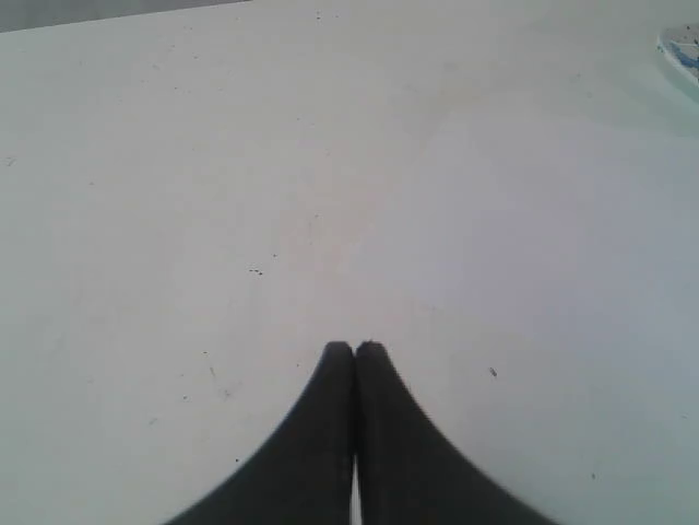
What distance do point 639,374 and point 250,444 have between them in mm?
180

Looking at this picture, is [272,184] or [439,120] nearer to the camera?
[272,184]

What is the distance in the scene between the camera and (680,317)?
0.273m

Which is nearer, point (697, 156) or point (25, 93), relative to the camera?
point (697, 156)

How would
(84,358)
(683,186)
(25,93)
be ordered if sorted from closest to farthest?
(84,358) < (683,186) < (25,93)

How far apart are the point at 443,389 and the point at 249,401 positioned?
91mm

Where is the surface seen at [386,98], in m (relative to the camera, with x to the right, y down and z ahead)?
(0.033, -0.119, 0.462)

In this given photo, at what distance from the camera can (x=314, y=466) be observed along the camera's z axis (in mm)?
71

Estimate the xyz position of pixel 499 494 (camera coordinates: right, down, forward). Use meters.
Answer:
(0.019, 0.031, 0.066)

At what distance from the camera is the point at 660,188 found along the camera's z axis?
0.347 metres

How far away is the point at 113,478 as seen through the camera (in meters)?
0.231

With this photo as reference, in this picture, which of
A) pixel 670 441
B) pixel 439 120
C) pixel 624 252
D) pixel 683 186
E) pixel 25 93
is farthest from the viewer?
pixel 25 93

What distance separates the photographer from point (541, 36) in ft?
1.726

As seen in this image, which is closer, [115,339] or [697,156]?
[115,339]

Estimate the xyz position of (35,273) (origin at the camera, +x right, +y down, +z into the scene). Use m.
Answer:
(-0.190, 0.022, 0.330)

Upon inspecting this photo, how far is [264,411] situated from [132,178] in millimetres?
230

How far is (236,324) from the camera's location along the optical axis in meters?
0.288

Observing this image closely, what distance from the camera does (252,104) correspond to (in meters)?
0.473

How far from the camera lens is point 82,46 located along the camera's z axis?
1.956 feet

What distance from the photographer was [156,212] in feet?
1.207

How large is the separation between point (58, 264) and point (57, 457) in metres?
0.135

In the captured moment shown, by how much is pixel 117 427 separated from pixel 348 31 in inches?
18.06

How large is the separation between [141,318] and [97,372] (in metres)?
0.036
